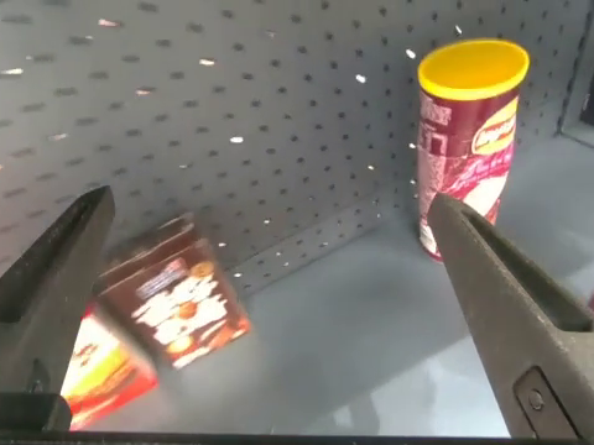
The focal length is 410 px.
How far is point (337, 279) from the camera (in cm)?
45.4
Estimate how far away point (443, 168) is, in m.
0.344
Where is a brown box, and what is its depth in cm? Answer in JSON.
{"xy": [168, 296], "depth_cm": 36.4}
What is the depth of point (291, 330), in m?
0.426
